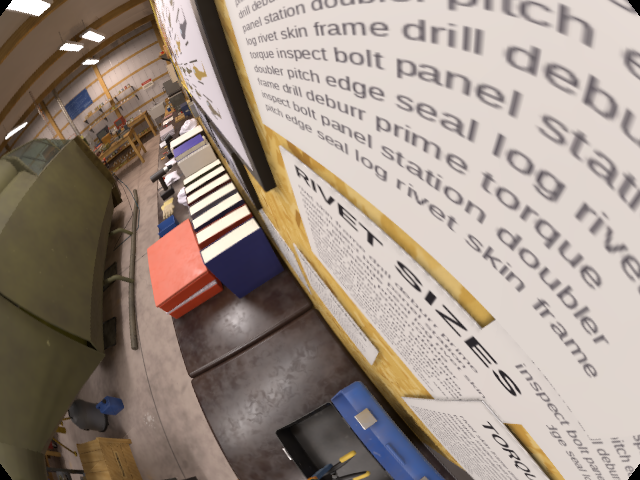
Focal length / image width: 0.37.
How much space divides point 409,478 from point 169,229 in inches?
65.99

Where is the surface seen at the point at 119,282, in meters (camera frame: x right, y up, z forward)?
(-2.748, -0.583, 2.364)

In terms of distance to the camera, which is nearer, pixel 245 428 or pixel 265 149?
pixel 265 149

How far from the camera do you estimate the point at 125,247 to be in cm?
276.3

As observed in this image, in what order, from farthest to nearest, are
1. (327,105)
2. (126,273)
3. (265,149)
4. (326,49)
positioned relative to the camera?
(126,273)
(265,149)
(327,105)
(326,49)

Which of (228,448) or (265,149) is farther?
(228,448)

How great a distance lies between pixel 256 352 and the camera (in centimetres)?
82.4

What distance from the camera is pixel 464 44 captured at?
3.1 centimetres

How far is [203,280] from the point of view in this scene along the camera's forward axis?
0.911 m

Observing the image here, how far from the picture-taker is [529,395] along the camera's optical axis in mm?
60

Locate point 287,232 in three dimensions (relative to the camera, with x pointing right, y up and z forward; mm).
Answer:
(-66, 15, 478)

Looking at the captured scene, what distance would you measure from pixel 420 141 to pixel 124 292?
343.8 cm

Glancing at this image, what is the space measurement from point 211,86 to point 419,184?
31.2cm

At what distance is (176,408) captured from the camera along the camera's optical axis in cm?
140.9

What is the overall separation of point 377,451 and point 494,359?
2.206ft

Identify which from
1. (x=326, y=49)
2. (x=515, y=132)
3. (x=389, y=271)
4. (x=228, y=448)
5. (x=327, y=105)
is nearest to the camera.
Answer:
(x=515, y=132)

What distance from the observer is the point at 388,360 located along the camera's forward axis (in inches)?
11.82

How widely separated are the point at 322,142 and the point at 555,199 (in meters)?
0.110

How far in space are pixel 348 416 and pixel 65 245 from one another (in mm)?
2855

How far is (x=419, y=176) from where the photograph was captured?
7.2 cm

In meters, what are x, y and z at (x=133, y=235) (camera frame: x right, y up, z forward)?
(-2.807, 0.068, 2.765)

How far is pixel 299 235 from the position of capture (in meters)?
0.371

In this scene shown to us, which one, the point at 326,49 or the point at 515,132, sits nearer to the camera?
the point at 515,132
